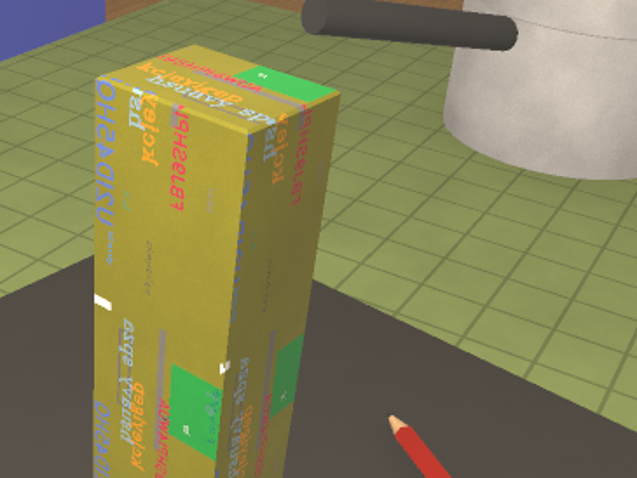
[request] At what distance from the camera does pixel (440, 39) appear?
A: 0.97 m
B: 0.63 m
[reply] B
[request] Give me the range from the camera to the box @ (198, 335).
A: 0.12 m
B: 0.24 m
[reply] B
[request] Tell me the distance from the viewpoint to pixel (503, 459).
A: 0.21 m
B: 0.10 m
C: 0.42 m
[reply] C
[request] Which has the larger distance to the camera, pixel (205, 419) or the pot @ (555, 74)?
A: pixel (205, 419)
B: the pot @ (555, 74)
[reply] B
